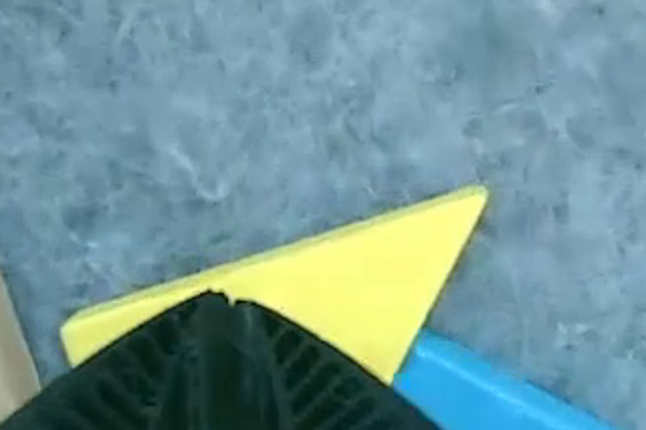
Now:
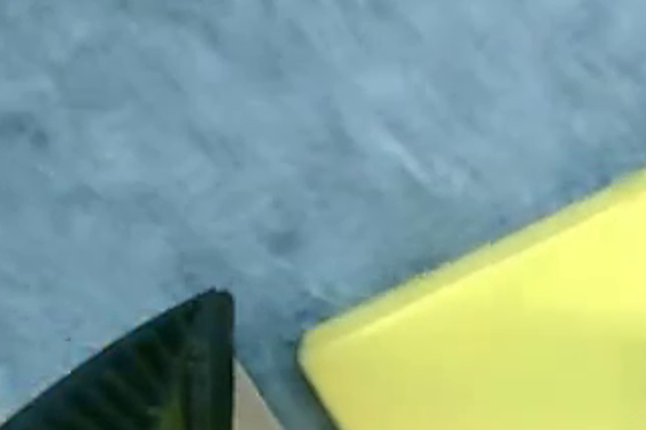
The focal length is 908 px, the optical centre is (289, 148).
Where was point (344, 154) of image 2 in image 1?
[148, 158]
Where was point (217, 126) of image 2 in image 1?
[51, 110]
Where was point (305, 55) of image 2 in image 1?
[136, 70]
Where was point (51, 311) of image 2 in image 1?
out of view
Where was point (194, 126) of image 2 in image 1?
[33, 106]
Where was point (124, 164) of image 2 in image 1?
out of view
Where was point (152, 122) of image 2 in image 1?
out of view
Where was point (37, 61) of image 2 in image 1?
out of view
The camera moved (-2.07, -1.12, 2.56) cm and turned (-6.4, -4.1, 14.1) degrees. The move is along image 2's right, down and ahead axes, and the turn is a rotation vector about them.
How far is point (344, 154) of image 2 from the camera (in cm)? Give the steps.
Match in image 1: (148, 158)
Lens distortion: small
Without the rotation = (148, 158) rotated by (6.4, 4.1, -14.1) degrees = (207, 84)
Shift in x = 207 - 344 = -137 px
Pixels from centre = 207 - 289 = -82 px
Depth = (focal length * move right - pixels from centre * move ahead) / shift = (908 * (-2.07) - (-82) * 2.56) / (-137) = (-1879.56 - (-209.92)) / (-137) = -1669.64 / (-137) = 12.2 cm
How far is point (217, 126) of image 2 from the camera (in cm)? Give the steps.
Match in image 1: (51, 110)
Lens distortion: small
Without the rotation = (51, 110) rotated by (6.4, 4.1, -14.1) degrees = (103, 61)
Shift in x = 103 - 217 = -114 px
Pixels from centre = 103 - 289 = -186 px
Depth = (focal length * move right - pixels from centre * move ahead) / shift = (908 * (-2.07) - (-186) * 2.56) / (-114) = (-1879.56 - (-476.16)) / (-114) = -1403.4 / (-114) = 12.3 cm
